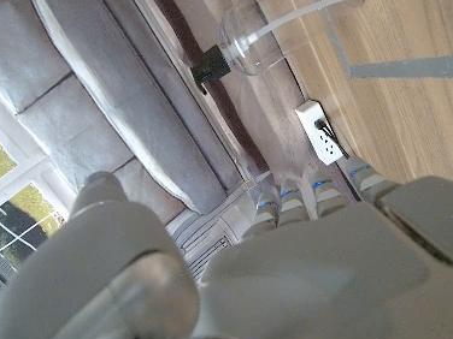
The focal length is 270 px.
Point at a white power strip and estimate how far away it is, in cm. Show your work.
Position in the image: (309, 111)
Opposite edges: (305, 102), (334, 161)
Size in the image = √((334 − 305)² + (161 − 102)²) = 66 px
Actual size ≈ 14.8 cm
Depth = focal length × actual size ÷ size in the image = 270 × 14.8 ÷ 66 = 60.5 cm
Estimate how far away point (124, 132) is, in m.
0.562
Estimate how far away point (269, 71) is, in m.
0.644
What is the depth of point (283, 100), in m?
0.664
